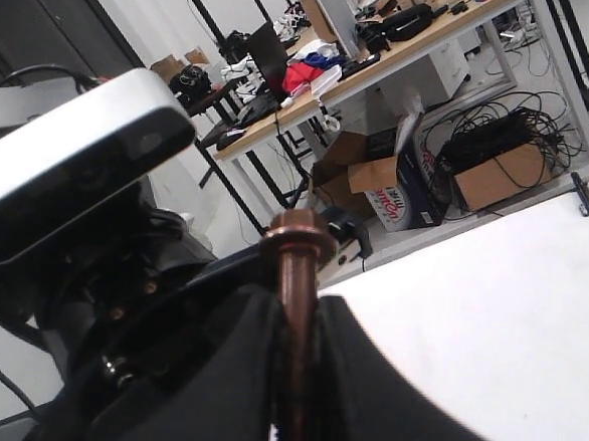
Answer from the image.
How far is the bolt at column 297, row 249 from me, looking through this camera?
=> About 111 mm.
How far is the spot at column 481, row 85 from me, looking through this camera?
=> About 2921 mm.
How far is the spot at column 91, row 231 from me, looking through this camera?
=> About 177 mm.
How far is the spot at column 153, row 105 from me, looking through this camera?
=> About 150 mm.
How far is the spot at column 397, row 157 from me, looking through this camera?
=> About 1923 mm.
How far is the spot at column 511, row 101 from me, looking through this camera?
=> About 2560 mm.
